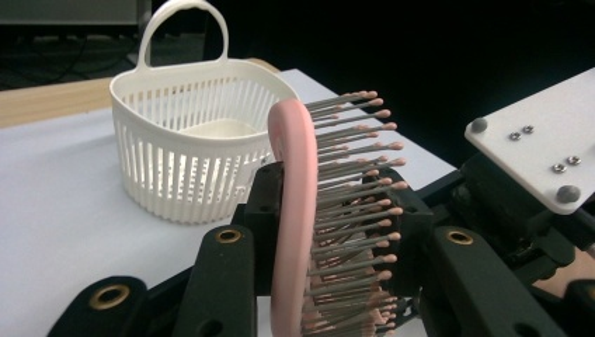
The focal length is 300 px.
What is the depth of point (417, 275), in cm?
8.0
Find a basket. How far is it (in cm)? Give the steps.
Location: (191, 108)
Opposite edges: (139, 203), (229, 59)
Apparent size = √((229 − 139)² + (203 − 59)²) = 170 px
Actual size ≈ 16.3 cm
Distance from the camera = focal length × actual size ÷ apparent size = 300 × 16.3 ÷ 170 = 28.8 cm
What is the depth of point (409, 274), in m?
0.081
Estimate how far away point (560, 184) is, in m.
0.123
